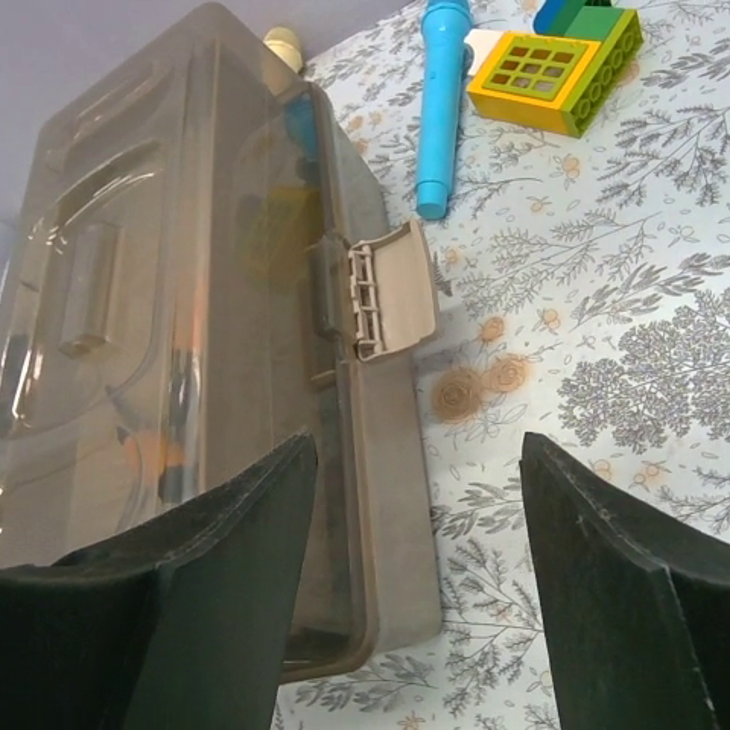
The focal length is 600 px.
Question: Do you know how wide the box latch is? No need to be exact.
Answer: 5 cm.

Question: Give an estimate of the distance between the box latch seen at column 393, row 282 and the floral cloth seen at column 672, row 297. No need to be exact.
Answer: 18 cm.

